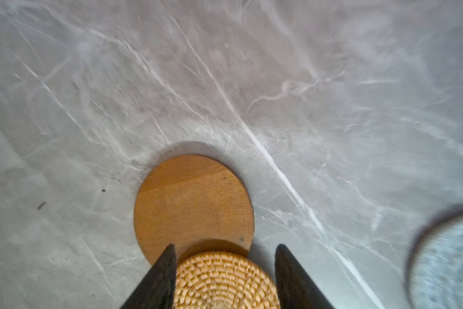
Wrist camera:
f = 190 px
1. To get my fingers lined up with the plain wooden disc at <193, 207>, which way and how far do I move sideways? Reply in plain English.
The TCP must translate sideways to align with the plain wooden disc at <193, 207>, by 2.7 centimeters left.
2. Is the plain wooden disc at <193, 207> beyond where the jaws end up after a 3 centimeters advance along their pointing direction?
yes
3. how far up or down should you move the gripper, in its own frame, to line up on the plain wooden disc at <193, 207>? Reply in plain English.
The up/down offset of the plain wooden disc at <193, 207> from the tool axis, in the gripper's frame, is 3.4 centimeters down.
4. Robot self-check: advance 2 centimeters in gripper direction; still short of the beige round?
yes
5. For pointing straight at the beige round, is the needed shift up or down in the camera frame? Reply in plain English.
In the camera picture, the jaws need to travel toward the beige round by going down.
